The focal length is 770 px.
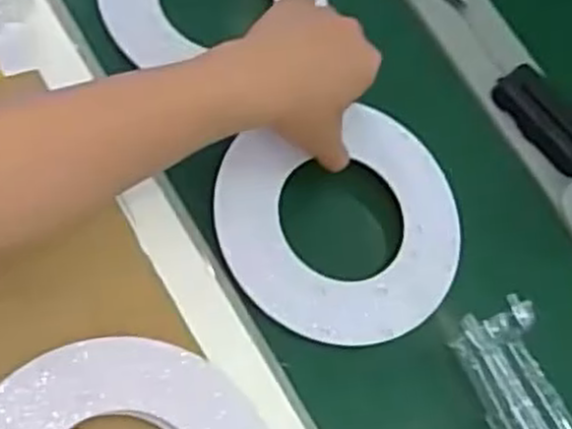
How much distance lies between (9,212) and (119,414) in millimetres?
141

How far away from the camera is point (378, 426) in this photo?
0.53m

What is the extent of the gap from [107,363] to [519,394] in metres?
0.28

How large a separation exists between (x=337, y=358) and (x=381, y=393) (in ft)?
0.13

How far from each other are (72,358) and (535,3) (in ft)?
2.63

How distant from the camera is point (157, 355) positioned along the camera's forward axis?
481 millimetres

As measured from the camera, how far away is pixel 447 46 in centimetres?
74.4

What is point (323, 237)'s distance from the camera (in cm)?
58.0

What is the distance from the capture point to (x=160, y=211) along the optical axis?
545mm

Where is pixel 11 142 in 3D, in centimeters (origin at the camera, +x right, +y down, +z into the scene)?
(-15.6, -4.0, 44.1)

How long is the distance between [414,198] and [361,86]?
0.372 ft

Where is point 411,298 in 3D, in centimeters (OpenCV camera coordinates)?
(9.3, 6.5, 58.4)

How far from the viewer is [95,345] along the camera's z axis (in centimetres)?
47.7

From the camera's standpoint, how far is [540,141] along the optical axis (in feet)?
2.29

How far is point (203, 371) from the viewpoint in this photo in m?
0.48

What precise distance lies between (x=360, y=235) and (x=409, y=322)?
0.07 meters

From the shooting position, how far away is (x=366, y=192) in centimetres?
60.5

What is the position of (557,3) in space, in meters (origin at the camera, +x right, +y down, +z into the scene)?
(0.334, -0.256, 1.010)
